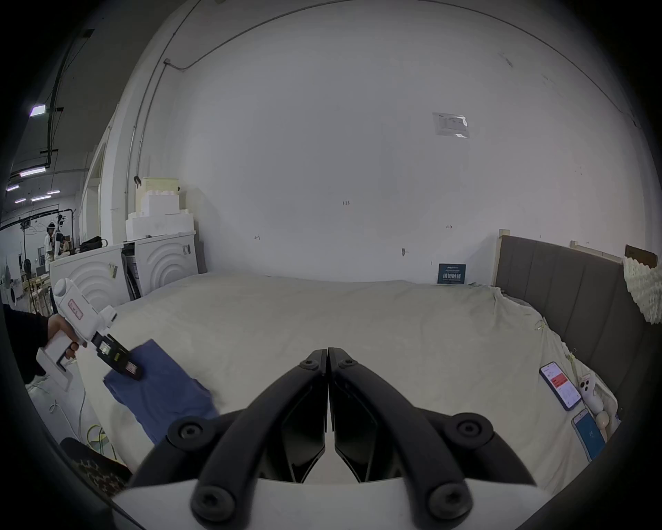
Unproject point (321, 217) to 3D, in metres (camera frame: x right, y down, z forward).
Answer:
(-0.063, -0.293, 1.180)

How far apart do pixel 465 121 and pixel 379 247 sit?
3.282ft

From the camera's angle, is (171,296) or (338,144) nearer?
(171,296)

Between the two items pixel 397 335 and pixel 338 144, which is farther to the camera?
pixel 338 144

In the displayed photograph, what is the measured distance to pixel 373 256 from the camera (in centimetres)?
114.5

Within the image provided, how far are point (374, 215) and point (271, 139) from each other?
893 millimetres

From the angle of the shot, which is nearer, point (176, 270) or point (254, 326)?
point (254, 326)

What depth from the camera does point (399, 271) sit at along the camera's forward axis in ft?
3.68

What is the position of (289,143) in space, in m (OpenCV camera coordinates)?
(-0.279, -0.815, 1.122)

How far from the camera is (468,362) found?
0.39m

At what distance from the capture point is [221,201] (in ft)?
4.46

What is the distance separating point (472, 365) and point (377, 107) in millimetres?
1348

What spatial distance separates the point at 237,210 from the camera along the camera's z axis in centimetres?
133.4

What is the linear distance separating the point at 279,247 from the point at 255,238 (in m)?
0.21

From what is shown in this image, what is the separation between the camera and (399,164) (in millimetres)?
990

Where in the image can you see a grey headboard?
(565,285)

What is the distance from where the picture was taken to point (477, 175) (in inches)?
34.18

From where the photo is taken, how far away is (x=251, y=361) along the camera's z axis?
0.45 meters
